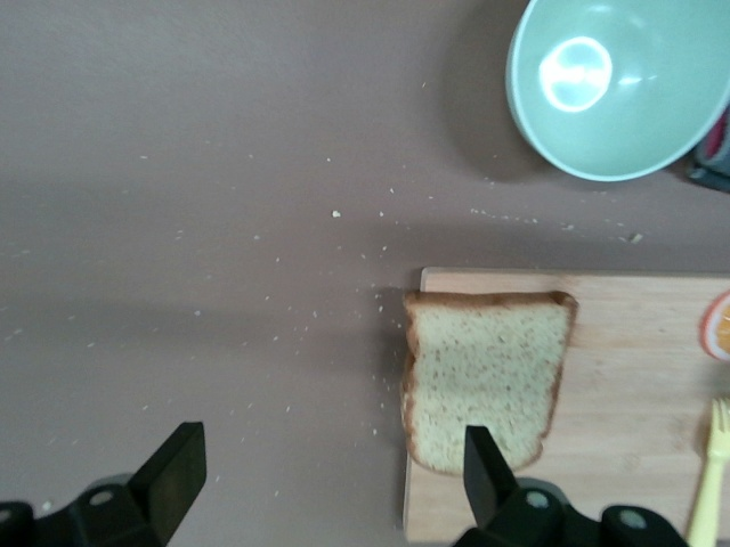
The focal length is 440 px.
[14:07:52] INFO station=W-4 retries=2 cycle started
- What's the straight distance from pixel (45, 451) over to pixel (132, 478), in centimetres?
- 30.9cm
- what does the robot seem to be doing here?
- food prep, handling a bread slice
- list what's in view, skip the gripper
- A slice of bread on a wooden board, a bowl, a fork, part of a round red-and-orange item, a dark item at the right edge, and crumbs on the table.
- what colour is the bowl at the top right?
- pale mint green
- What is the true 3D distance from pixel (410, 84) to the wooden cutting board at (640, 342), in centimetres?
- 24.4cm
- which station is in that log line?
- W-4
